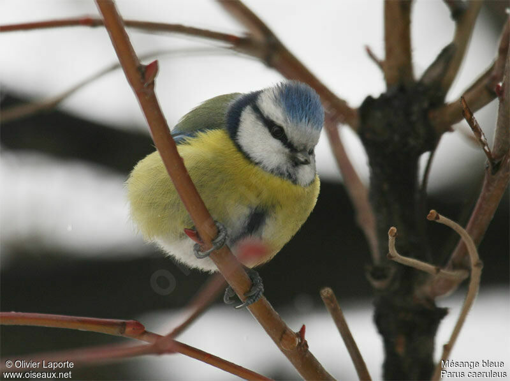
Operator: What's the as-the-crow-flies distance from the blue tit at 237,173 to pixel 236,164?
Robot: 3 mm
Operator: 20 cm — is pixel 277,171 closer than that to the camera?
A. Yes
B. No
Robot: B. No
